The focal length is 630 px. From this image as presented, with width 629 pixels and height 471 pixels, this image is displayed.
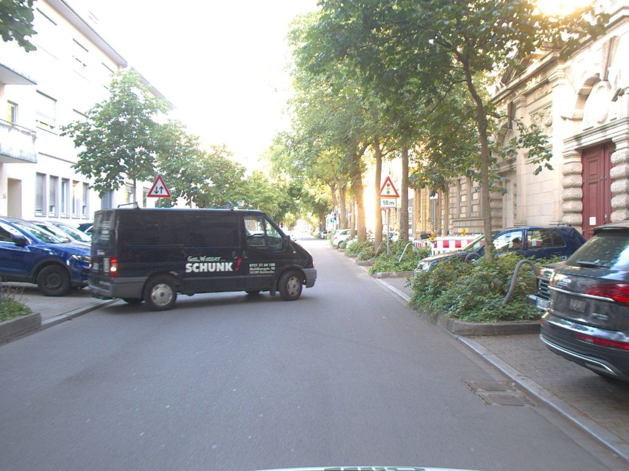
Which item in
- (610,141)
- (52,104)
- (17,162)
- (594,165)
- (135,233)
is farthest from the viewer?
(52,104)

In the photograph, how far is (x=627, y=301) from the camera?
5.04 meters

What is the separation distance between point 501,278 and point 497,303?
917mm

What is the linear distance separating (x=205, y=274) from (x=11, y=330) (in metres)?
4.20

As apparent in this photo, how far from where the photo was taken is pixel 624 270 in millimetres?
5168

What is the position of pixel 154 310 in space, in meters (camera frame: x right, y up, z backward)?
(-3.15, -1.42, -12.67)

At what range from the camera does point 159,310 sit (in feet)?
41.6

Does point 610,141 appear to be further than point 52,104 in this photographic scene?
No

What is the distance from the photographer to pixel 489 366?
24.6 ft

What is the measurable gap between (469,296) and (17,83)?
62.3ft

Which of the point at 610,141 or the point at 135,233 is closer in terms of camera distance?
the point at 135,233

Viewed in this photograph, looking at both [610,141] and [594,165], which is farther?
[594,165]

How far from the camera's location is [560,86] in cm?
2113

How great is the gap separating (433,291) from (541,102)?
14.3m

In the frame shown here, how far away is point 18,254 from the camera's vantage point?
1413 cm

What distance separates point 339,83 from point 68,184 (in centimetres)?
2082

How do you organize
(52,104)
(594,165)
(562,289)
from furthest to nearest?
(52,104) → (594,165) → (562,289)

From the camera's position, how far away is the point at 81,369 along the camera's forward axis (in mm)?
7493

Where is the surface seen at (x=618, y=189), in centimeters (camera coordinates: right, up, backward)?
(844, 123, -1730)

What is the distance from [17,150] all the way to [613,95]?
1899 centimetres

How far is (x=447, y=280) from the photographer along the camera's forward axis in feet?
38.8

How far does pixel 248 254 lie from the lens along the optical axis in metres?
13.5

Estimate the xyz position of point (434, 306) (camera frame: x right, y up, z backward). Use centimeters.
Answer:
(213, -120, -1111)
